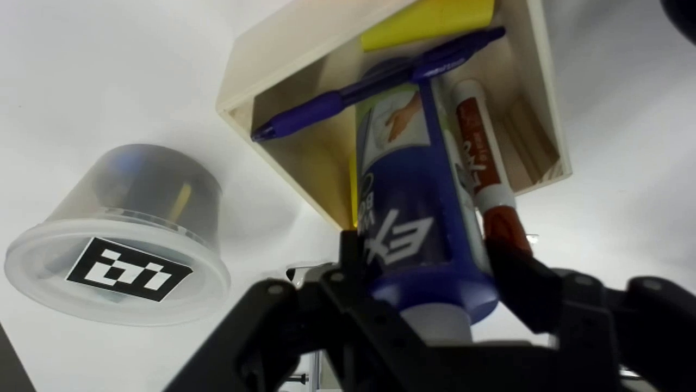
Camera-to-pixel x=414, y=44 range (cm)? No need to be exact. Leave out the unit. 20
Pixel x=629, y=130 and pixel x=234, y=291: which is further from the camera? pixel x=234, y=291
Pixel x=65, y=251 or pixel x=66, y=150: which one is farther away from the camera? pixel x=66, y=150
